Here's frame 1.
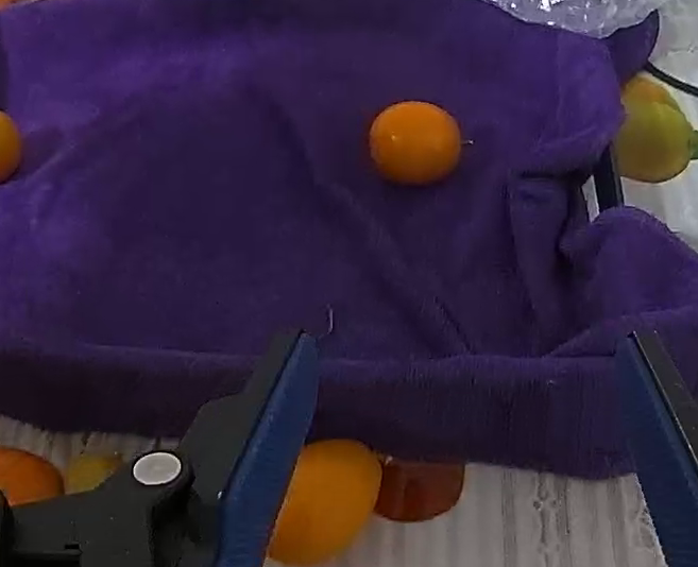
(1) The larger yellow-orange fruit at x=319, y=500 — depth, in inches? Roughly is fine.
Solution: 7 inches
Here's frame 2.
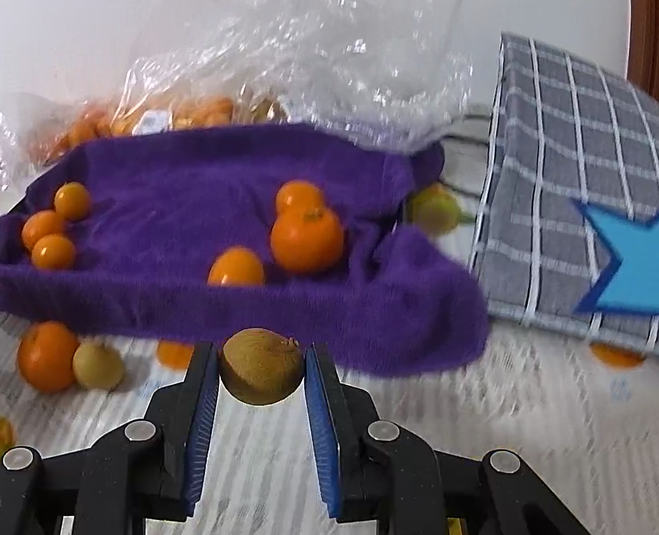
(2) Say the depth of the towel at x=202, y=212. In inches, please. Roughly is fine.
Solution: 12 inches
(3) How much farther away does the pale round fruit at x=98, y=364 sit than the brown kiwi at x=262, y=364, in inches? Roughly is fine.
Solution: 3 inches
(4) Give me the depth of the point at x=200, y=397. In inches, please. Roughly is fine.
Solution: 3 inches
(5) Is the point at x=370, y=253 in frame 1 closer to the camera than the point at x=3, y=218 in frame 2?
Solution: yes
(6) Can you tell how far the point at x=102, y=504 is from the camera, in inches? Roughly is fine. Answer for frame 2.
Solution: 2 inches
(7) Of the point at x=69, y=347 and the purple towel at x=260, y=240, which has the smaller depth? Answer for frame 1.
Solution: the point at x=69, y=347
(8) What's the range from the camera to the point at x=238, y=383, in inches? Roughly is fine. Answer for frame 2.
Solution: 4 inches
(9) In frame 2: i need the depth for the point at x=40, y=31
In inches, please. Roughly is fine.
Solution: 17 inches
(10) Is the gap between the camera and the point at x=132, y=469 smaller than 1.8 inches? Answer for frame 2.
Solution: no
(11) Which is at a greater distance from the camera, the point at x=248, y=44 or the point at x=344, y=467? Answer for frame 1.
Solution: the point at x=248, y=44
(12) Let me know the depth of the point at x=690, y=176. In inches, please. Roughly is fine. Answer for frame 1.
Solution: 9 inches
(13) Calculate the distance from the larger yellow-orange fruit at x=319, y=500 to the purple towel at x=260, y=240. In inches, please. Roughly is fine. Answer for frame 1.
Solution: 4 inches
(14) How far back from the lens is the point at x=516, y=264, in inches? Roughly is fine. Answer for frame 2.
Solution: 8 inches
